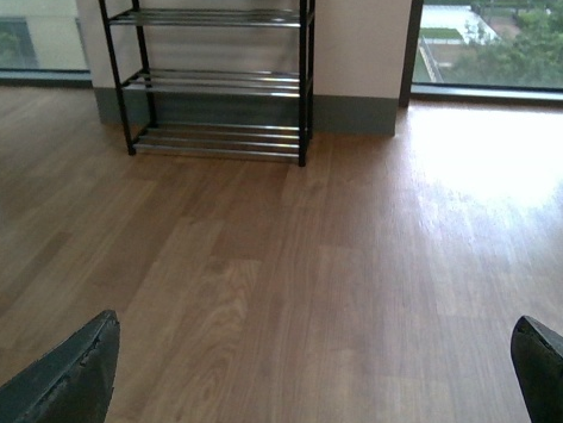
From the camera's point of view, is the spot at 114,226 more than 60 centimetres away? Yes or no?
yes
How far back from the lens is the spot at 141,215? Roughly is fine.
106 centimetres
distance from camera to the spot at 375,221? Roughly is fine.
104 centimetres
